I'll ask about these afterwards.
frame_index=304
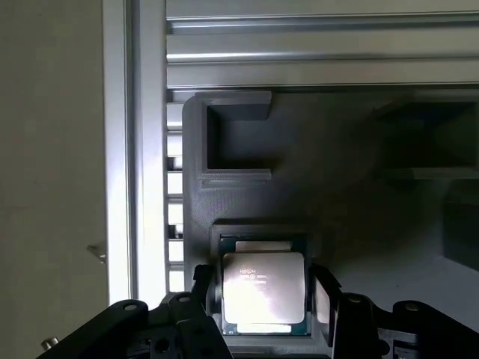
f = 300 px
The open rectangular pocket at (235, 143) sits 16.5 centimetres from the camera.
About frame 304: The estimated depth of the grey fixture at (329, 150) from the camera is 16.3 centimetres.
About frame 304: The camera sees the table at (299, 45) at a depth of 16.8 centimetres.
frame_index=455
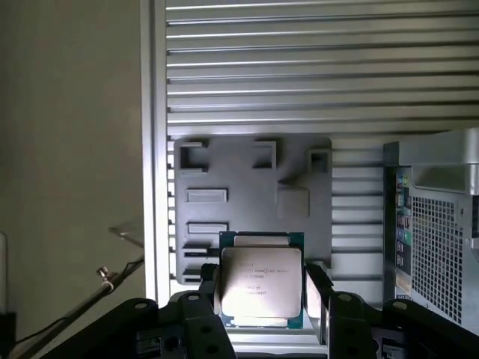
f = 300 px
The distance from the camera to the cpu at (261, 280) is 14.3 centimetres.
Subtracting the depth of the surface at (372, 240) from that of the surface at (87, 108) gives 90.4 centimetres.
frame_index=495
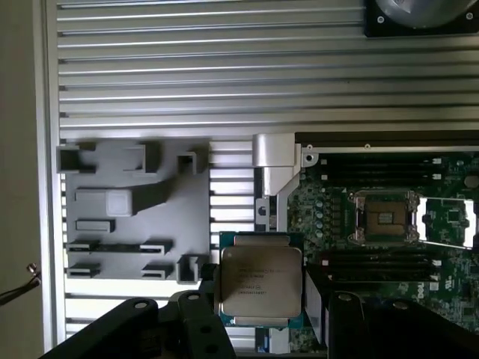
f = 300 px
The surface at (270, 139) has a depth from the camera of 25.8 centimetres.
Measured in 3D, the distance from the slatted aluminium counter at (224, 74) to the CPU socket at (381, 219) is 30.1 centimetres.
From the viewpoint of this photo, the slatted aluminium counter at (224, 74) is 43.0 centimetres away.
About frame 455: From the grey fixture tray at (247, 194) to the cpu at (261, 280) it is 26.6 centimetres.
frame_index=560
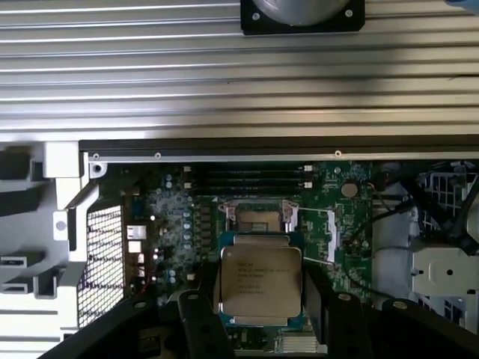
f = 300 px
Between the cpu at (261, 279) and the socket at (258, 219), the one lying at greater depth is the socket.
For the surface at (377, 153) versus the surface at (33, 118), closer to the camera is the surface at (377, 153).
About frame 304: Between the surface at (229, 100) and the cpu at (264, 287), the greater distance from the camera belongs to the cpu at (264, 287).
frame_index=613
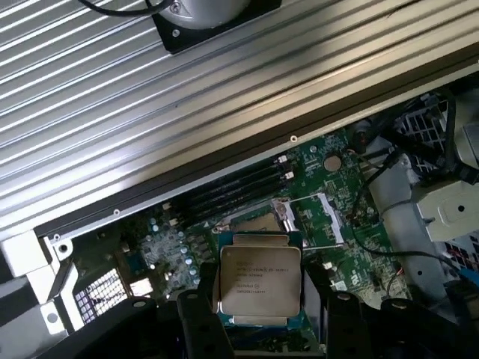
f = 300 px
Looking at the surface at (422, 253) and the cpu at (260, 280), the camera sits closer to the cpu at (260, 280).
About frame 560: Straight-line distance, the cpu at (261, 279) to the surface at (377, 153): 14.1 centimetres.
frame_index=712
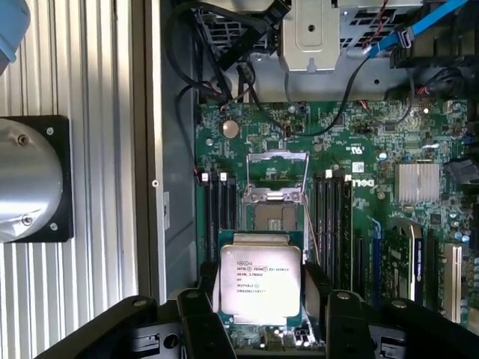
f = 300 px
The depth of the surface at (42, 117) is 36.6 centimetres.
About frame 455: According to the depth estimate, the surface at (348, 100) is 40.4 centimetres from the camera.
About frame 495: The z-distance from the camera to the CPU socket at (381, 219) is 40.1 centimetres.
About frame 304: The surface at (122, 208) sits 17.4 centimetres from the camera.
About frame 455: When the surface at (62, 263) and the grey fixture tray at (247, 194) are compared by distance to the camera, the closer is the grey fixture tray at (247, 194).
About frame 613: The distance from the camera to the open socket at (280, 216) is 35.3 centimetres.
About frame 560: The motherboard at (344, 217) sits 37.4 centimetres from the camera.
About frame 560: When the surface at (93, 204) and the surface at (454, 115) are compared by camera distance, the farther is the surface at (454, 115).
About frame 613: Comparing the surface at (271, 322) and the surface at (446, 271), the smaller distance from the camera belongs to the surface at (271, 322).
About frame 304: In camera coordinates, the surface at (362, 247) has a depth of 16.4 centimetres.
